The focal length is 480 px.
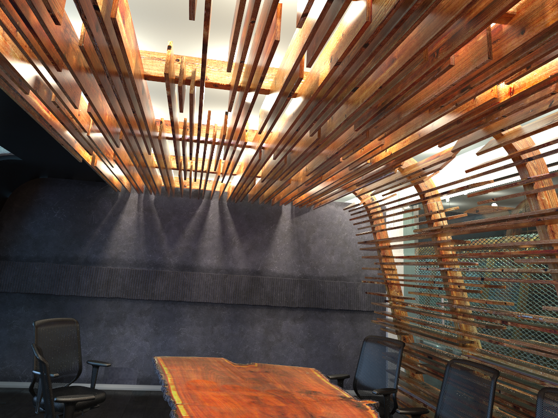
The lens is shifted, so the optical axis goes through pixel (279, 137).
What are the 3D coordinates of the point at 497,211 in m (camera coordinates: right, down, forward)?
(2.67, 0.92, 5.86)

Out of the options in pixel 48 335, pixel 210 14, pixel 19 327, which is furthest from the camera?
pixel 19 327

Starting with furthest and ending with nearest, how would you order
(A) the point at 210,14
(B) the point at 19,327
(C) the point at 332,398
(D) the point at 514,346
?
(B) the point at 19,327 > (C) the point at 332,398 > (D) the point at 514,346 > (A) the point at 210,14

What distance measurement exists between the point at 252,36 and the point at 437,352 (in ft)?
13.0

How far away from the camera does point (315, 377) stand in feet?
16.1

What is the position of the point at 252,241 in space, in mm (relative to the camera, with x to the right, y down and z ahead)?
(-451, 1742, 7995)

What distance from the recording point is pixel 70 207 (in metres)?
7.63

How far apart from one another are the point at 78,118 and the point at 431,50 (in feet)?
9.15

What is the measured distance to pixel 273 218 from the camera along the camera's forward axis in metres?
8.16

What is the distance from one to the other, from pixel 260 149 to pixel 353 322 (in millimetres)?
4539

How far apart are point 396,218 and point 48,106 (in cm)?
644

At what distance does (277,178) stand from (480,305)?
3.03 meters

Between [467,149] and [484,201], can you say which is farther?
[467,149]

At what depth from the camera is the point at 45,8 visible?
2.25 m

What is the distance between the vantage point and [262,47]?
2373 mm

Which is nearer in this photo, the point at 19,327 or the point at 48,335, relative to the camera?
the point at 48,335

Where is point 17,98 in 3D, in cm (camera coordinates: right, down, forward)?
(-189, -28, 345)

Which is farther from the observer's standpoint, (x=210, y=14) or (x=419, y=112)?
(x=419, y=112)

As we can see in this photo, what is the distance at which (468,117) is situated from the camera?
10.6 feet

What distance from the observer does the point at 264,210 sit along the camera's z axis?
817 cm

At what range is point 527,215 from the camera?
11.4 feet

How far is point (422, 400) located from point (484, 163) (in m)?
3.54

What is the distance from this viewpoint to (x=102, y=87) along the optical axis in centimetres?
305
